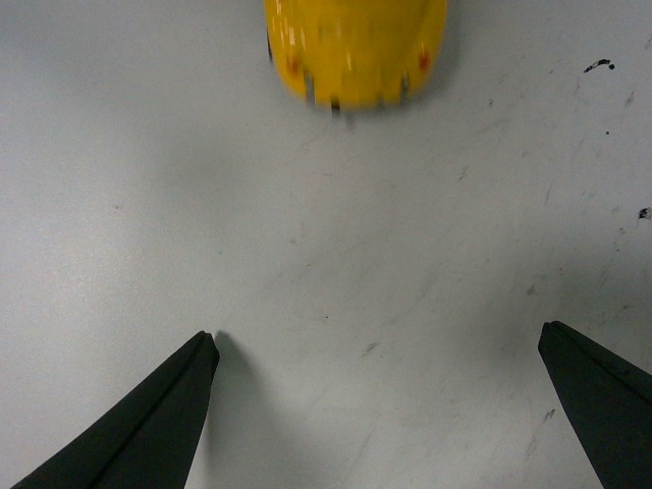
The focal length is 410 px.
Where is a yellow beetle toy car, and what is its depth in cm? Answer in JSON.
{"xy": [356, 46], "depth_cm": 9.1}
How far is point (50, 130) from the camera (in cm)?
10.6
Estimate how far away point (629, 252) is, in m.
0.114
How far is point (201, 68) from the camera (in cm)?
10.7
